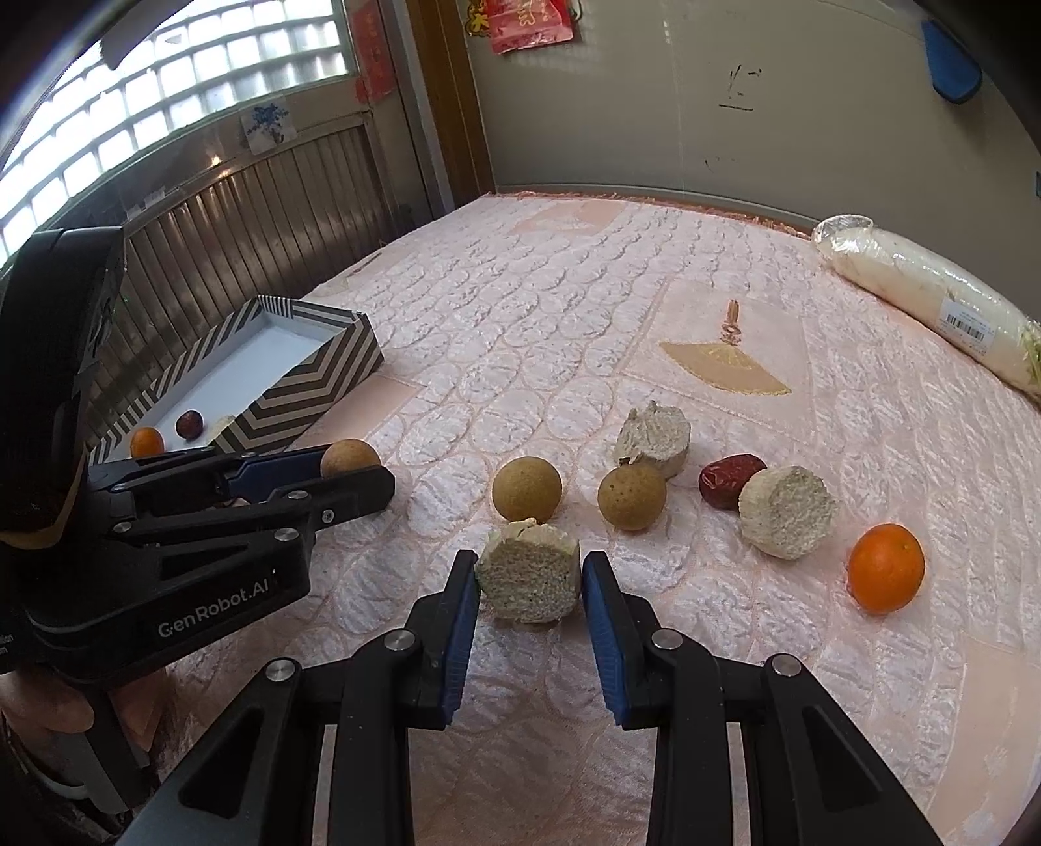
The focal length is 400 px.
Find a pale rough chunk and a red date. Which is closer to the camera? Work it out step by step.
Pale rough chunk: at (526, 571), depth: about 10.9 cm
Red date: at (721, 483), depth: about 13.2 cm
Comparison: 10.9 < 13.2
Closer to the camera: pale rough chunk
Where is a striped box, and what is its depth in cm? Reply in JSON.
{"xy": [312, 383], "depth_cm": 19.7}
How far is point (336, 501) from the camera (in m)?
0.13
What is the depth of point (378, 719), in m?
0.06
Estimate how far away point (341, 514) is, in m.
0.13
